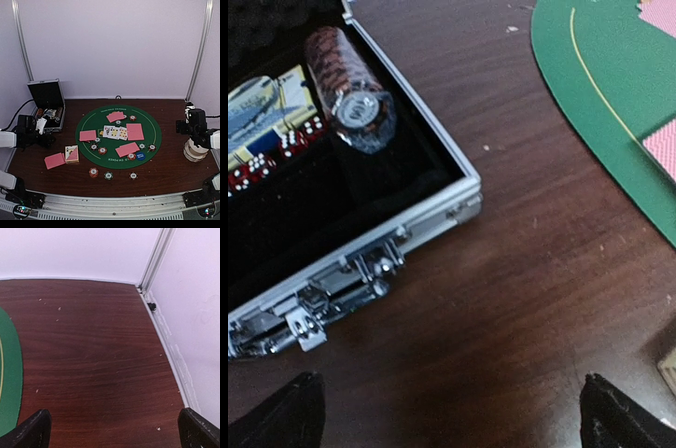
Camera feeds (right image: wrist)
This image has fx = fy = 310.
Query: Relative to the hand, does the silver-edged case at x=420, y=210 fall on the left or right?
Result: Left
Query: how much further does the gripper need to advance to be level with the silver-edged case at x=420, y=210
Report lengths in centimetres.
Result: ~6.0 centimetres
